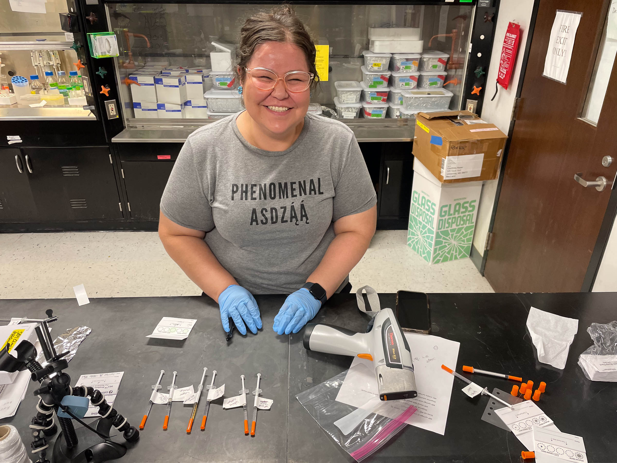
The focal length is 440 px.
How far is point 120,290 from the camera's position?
8.80ft

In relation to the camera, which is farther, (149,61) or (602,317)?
(149,61)

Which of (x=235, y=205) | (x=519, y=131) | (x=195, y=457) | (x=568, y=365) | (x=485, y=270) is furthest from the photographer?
(x=485, y=270)

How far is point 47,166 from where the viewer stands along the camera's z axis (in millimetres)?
3064

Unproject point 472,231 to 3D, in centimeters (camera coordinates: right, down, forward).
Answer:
(110, 0, 295)

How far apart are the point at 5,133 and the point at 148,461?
9.66ft

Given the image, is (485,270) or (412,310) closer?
(412,310)

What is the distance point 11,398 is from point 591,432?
1244 millimetres

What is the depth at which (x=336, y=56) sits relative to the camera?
3178 mm

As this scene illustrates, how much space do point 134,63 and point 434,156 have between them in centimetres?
216

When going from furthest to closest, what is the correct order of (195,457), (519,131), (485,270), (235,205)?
(485,270) > (519,131) > (235,205) > (195,457)

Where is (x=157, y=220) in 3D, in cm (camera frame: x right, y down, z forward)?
(-112, -8, 327)

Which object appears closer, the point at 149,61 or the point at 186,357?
the point at 186,357

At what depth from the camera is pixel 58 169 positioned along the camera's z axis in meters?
3.08

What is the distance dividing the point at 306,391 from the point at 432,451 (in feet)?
0.94

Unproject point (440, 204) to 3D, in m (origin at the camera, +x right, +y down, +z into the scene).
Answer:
(0.82, -0.17, 2.71)

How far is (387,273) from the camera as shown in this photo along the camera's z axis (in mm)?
2857

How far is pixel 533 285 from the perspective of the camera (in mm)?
2250

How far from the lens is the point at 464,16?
2934mm

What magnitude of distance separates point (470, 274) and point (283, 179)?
199 centimetres

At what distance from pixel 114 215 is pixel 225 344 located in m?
2.49

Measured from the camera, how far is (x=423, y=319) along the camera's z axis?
3.91 feet

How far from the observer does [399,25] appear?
304 cm
